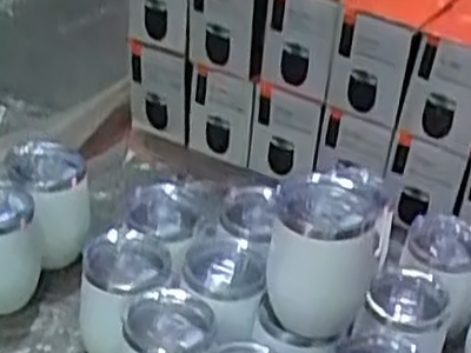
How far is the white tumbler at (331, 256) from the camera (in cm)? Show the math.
Endpoints: (323, 172), (323, 339)
True size: about 13.8 cm
Size in the image = 339 - 172 = 167 px
Focal length: about 920 px
Distance from the camera = focal length * true size / size in the image = 920 * 13.8 / 167 = 76.0 cm
